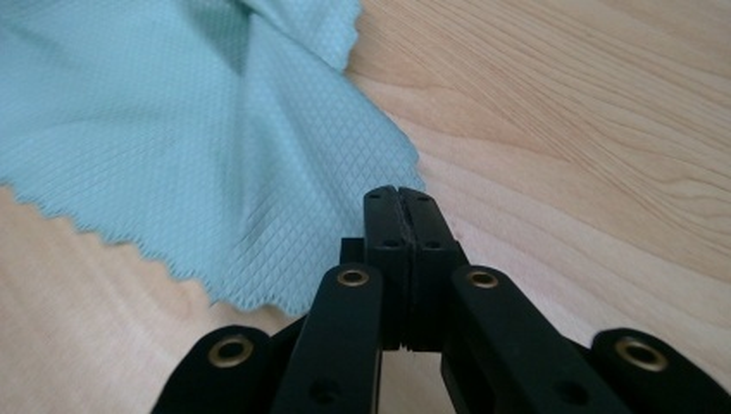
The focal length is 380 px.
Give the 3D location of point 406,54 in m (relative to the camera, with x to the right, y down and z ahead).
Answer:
(0.019, -0.069, 0.169)

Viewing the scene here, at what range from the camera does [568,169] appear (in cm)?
14.5

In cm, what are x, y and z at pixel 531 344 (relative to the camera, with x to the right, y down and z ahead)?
(2.5, 2.0, 5.5)

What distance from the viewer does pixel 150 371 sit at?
111mm

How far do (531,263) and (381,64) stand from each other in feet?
0.340

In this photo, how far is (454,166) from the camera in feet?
0.473

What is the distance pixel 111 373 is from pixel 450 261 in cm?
10.6

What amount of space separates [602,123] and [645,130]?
18mm

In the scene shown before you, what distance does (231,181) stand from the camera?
0.445 ft

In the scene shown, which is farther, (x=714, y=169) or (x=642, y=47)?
(x=642, y=47)

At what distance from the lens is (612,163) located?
0.146m

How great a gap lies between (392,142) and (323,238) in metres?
0.042

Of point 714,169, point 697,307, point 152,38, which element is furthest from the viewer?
point 152,38

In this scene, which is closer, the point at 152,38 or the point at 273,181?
the point at 273,181

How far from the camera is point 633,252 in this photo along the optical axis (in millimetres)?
130

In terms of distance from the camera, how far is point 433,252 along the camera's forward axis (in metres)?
0.078

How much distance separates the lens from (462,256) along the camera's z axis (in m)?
0.082

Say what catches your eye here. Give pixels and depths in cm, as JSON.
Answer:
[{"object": "cloth", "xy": [173, 128], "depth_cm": 14.9}]
